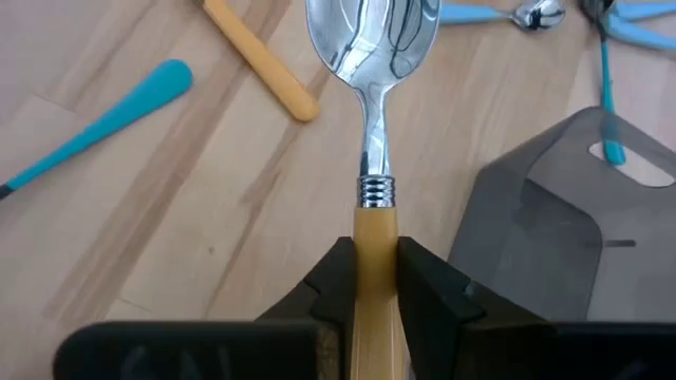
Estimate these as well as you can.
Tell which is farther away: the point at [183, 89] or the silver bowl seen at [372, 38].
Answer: the point at [183, 89]
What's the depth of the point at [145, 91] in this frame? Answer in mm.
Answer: about 200 millimeters
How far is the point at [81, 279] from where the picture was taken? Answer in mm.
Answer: about 179 millimeters
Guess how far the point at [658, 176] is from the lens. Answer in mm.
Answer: about 227 millimeters
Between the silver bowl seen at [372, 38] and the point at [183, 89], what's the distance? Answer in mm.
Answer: about 149 millimeters
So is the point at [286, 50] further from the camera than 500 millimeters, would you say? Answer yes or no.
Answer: no
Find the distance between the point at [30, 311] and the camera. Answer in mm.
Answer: about 171 millimeters
